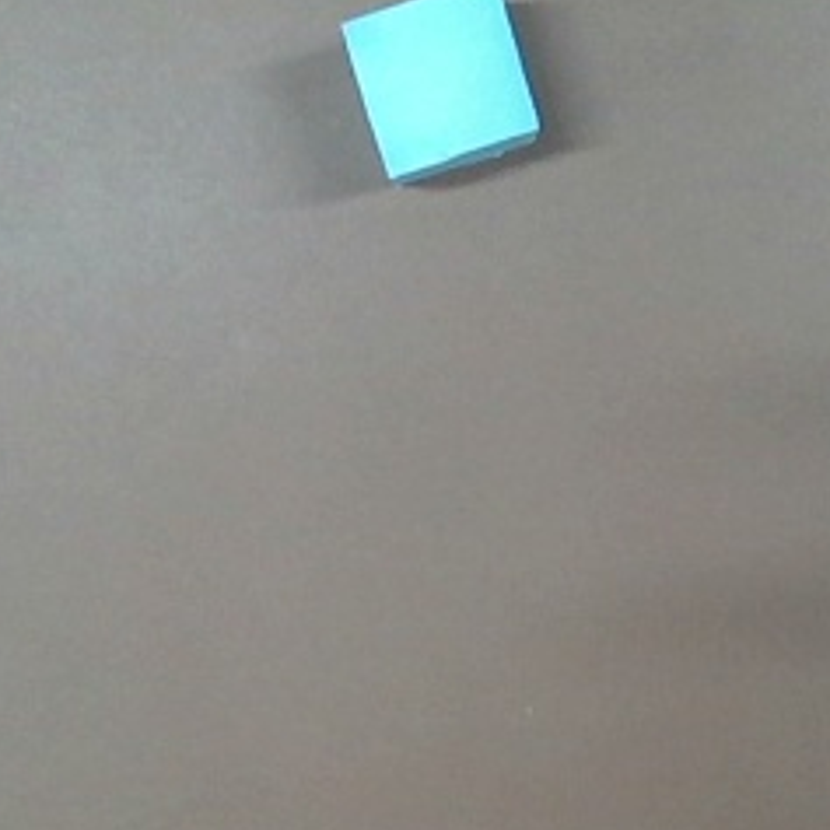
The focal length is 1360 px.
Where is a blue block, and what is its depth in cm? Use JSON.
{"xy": [436, 61], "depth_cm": 51.1}
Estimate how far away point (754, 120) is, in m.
0.570
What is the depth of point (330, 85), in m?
0.568
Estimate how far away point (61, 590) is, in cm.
61.4
